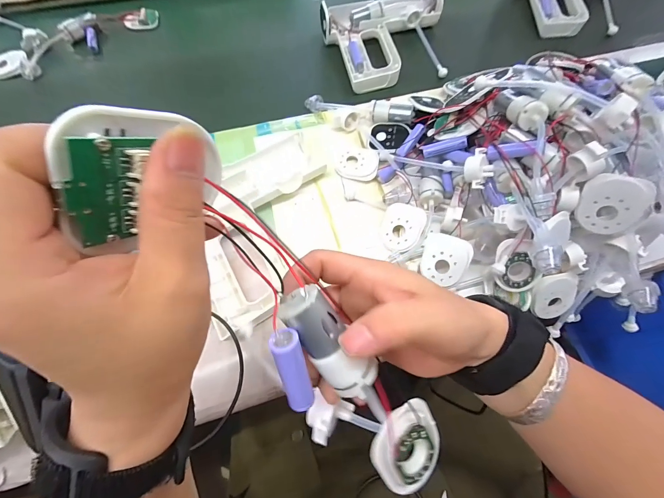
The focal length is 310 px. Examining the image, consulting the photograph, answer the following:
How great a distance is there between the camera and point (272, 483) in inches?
15.52

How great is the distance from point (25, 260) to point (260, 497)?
44.6 centimetres

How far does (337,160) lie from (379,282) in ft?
0.91

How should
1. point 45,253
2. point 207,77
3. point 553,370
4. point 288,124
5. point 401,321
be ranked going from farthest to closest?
1. point 207,77
2. point 288,124
3. point 553,370
4. point 401,321
5. point 45,253

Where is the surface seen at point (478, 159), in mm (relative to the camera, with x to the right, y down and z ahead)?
(150, -92, 315)

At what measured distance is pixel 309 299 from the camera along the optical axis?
0.14 metres

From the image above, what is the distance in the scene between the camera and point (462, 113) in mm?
371

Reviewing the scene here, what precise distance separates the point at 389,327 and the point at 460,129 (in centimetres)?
31.6

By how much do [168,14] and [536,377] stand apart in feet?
2.46

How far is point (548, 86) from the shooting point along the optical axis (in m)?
0.30

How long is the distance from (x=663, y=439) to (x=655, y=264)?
278mm

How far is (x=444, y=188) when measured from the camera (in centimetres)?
37.1

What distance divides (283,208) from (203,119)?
1.067 feet

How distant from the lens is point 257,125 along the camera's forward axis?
44.0 cm

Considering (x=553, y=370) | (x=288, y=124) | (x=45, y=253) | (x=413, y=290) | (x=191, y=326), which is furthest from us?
(x=288, y=124)

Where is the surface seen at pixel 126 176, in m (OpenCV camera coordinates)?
(-0.066, -0.023, 0.098)

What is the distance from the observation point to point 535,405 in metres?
0.18

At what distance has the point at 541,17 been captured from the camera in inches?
21.39

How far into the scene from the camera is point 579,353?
581mm

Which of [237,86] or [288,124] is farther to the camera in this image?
[237,86]

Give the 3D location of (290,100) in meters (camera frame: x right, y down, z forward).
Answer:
(-0.079, -0.283, 0.586)

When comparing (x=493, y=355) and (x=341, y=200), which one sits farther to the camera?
(x=341, y=200)

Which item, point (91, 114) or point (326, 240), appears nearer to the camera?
point (91, 114)
